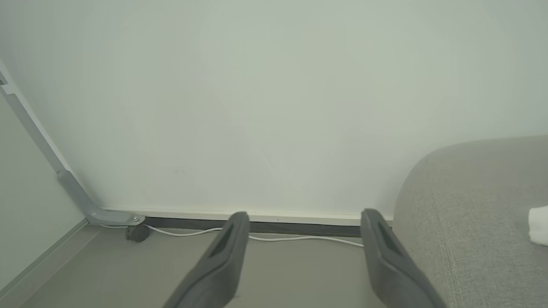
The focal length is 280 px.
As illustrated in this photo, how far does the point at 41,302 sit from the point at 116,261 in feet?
0.698

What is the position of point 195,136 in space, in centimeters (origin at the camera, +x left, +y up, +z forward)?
(20.0, 4.3, 73.6)

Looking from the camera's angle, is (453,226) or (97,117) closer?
(453,226)

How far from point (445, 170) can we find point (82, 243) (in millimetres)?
1105

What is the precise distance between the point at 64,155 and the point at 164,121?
423mm

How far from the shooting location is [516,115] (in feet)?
1.614

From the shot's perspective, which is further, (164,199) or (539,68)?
(164,199)

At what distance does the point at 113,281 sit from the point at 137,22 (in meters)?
0.675

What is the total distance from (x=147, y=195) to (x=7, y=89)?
0.447m

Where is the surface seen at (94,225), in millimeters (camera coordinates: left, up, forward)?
(641, -253, 1003)

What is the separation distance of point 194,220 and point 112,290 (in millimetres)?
291

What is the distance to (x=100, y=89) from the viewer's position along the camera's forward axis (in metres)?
0.741

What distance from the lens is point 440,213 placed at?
0.288 m

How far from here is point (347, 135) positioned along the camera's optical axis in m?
0.615

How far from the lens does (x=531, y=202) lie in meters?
0.235

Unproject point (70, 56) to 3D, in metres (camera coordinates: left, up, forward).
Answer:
(0.480, 0.228, 0.714)

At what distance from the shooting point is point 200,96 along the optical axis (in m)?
0.672

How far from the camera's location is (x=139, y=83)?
699mm

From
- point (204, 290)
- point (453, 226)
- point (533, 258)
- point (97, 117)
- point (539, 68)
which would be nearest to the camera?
point (204, 290)

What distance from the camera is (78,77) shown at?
2.427 feet

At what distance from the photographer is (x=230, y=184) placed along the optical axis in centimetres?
79.1

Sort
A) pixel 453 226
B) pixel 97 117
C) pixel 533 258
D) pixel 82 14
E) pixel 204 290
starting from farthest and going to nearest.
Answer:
1. pixel 97 117
2. pixel 82 14
3. pixel 453 226
4. pixel 533 258
5. pixel 204 290

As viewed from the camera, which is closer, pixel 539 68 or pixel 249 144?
pixel 539 68
